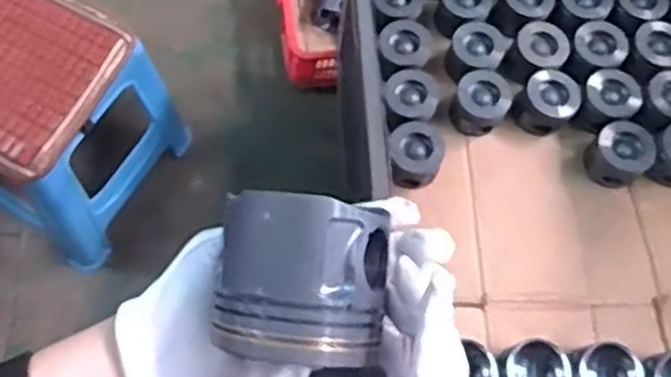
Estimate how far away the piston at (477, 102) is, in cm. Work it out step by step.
Edges: (481, 69), (481, 135)
Actual span ~ 10.9 cm
Span in pixels = 135 - 69 = 66 px
Focal length ~ 760 px
Distance = focal length * actual span / span in pixels = 760 * 10.9 / 66 = 125.5 cm
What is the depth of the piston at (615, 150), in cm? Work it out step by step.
Edges: (584, 154), (657, 153)
Actual span ~ 11.9 cm
Span in pixels = sqrt((657 - 584)**2 + (154 - 153)**2) = 73 px
Distance = focal length * actual span / span in pixels = 760 * 11.9 / 73 = 123.9 cm
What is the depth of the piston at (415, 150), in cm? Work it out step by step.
Edges: (415, 121), (415, 188)
Actual span ~ 10.8 cm
Span in pixels = 188 - 121 = 67 px
Distance = focal length * actual span / span in pixels = 760 * 10.8 / 67 = 122.5 cm
